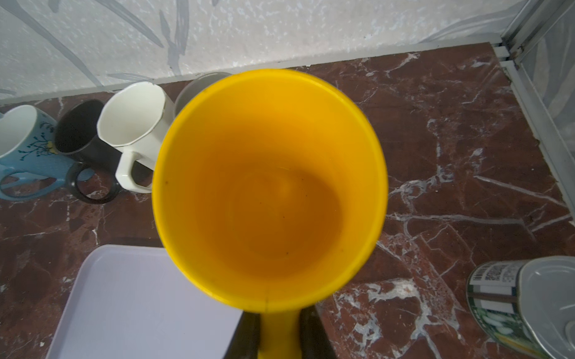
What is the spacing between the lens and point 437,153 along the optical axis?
0.282 metres

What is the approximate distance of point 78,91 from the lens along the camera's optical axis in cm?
45.4

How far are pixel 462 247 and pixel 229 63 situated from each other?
0.458 m

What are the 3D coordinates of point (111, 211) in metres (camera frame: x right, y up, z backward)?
(-0.280, -0.047, -0.316)

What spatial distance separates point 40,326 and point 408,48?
2.208ft

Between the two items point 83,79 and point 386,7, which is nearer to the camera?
point 386,7

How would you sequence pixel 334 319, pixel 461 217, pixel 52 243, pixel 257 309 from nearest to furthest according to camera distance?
pixel 257 309
pixel 334 319
pixel 461 217
pixel 52 243

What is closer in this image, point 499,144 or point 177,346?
point 177,346

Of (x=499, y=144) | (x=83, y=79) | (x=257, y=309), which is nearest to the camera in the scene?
(x=257, y=309)

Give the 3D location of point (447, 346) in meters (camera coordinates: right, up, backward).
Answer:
(0.153, -0.150, -0.209)

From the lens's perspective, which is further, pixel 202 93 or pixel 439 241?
pixel 439 241

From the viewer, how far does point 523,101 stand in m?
0.298

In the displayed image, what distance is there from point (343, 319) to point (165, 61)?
51.5 cm

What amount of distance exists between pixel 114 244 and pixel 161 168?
12.65 inches

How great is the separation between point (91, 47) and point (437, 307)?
67.2 centimetres

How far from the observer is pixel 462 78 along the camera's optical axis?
1.045 feet

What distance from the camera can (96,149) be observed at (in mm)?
250

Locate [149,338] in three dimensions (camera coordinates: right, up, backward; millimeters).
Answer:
(-164, -177, -239)

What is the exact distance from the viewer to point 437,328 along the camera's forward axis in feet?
0.704

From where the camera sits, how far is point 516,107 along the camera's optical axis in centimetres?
29.1

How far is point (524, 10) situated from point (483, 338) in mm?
430

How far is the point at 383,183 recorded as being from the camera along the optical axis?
72 millimetres

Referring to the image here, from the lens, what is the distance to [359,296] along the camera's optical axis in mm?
232
